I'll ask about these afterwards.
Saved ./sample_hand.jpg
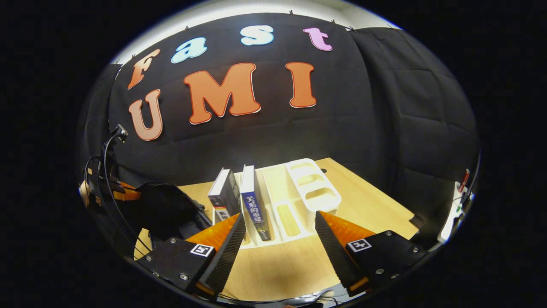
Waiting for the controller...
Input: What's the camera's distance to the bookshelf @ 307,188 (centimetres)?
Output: 39.7 centimeters
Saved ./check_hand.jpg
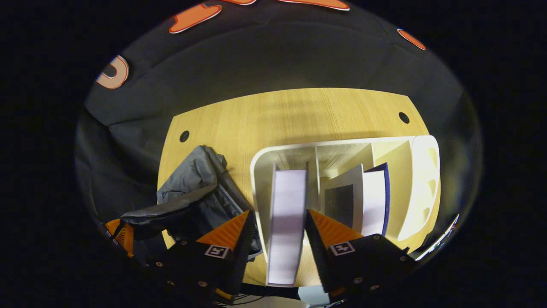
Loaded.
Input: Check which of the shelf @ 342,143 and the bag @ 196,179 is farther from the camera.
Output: the bag
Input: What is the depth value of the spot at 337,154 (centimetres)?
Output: 19.8 centimeters
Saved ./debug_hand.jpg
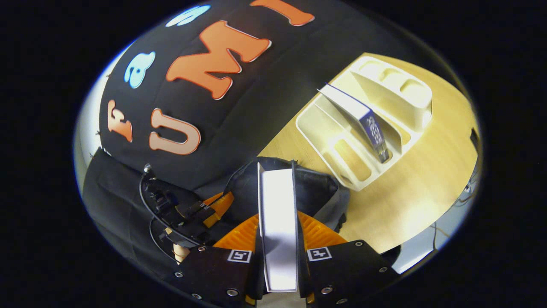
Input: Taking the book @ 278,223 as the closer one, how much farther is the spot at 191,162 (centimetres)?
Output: 65.2 centimeters
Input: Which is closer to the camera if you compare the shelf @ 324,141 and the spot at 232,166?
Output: the shelf @ 324,141
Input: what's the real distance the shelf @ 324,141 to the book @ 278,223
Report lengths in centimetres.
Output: 42.7 centimeters
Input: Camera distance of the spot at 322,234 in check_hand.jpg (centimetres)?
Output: 8.7 centimeters
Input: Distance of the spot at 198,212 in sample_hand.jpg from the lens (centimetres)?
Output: 48.5 centimeters
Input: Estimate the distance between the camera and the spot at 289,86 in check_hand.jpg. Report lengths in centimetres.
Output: 43.4 centimeters
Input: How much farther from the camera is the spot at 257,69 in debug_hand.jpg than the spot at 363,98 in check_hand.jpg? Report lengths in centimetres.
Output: 9.4 centimeters
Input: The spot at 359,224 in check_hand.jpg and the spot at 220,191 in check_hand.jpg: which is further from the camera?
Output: the spot at 220,191 in check_hand.jpg
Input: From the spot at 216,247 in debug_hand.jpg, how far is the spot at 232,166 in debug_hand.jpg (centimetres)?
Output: 88.0 centimeters
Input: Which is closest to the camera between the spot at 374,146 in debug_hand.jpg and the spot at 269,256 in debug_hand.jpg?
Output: the spot at 269,256 in debug_hand.jpg
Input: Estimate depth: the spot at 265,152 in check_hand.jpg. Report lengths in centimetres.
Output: 17.2 centimeters
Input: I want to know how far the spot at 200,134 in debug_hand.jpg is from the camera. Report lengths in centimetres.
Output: 64.5 centimeters
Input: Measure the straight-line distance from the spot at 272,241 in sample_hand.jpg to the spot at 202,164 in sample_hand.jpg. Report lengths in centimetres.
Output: 62.2 centimeters
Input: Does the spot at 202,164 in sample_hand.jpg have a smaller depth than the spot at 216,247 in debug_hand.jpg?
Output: nope
